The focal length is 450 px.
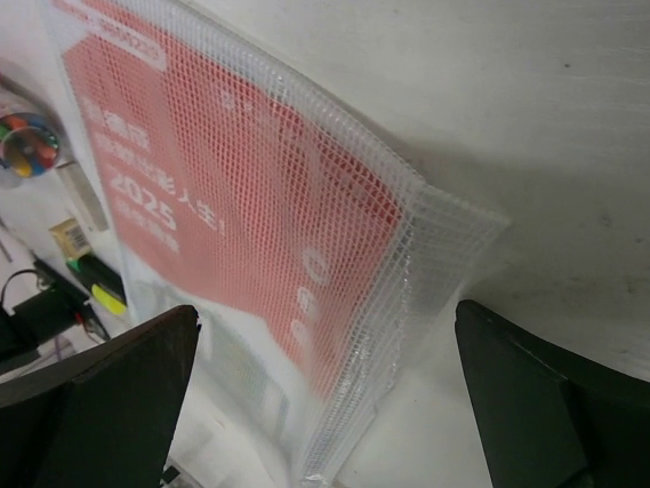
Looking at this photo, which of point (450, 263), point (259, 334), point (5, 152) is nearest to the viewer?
point (450, 263)

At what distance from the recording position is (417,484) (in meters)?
0.236

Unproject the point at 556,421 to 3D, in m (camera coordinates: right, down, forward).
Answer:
(0.042, 0.032, 0.078)

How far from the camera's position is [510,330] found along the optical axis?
10.9 centimetres

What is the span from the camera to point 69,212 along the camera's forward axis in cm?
41.7

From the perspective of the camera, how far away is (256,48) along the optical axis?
0.151 metres

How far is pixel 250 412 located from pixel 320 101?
0.954 ft

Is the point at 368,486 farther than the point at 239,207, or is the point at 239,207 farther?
the point at 368,486

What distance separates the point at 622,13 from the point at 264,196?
13.7 cm

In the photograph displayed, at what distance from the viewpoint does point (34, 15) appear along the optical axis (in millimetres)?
247

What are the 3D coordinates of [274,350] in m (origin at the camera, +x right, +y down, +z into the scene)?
(-0.030, 0.063, 0.267)

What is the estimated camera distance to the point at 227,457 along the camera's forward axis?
1.689 ft

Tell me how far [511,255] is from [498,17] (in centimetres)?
6.1

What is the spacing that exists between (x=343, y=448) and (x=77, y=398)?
207 millimetres

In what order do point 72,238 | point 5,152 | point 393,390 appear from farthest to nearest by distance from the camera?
point 72,238 → point 5,152 → point 393,390

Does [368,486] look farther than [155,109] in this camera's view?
Yes

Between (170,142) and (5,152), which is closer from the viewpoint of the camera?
(170,142)

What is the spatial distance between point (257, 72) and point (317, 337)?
0.127 metres

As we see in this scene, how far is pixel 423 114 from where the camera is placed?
0.398 ft

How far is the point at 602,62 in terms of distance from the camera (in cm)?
8.8

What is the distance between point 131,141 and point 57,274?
465 millimetres

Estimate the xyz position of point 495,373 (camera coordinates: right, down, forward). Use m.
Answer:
(0.042, 0.032, 0.110)

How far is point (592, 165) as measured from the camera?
98 mm
